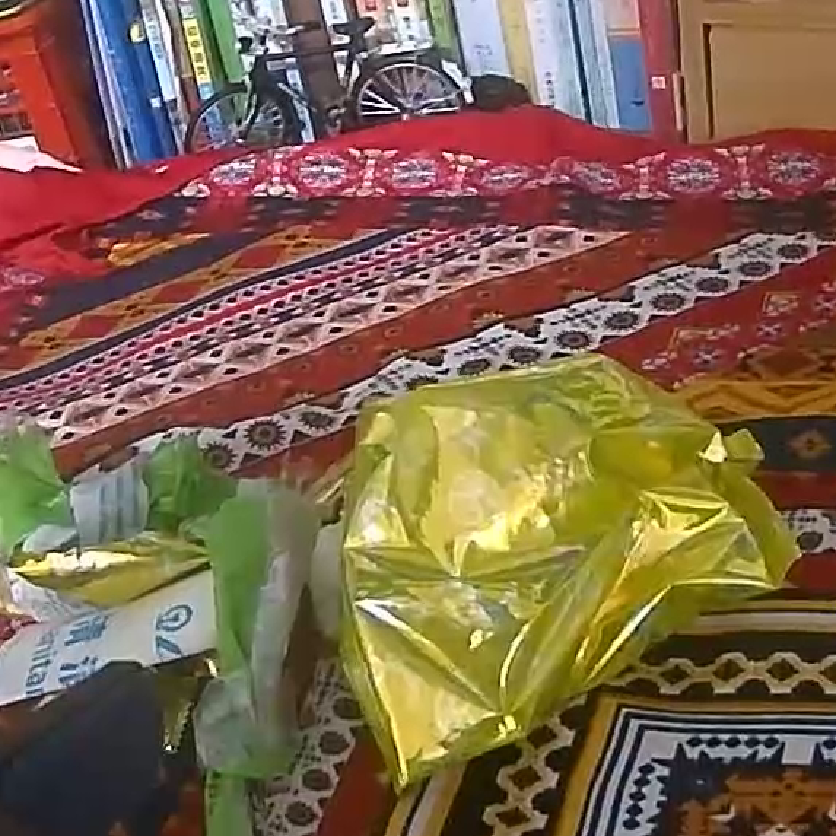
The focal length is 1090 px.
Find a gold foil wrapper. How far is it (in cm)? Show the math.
Location: (534, 527)
Edge pixels: (478, 377), (601, 682)
Size in the image = √((601 - 478)² + (682 - 377)²) = 329 px
Actual size ≈ 10.9 cm
Distance from the camera = focal length × actual size / size in the image = 1090 × 10.9 / 329 = 36.1 cm
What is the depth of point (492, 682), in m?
0.31
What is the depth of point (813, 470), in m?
0.40
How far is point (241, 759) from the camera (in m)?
0.30
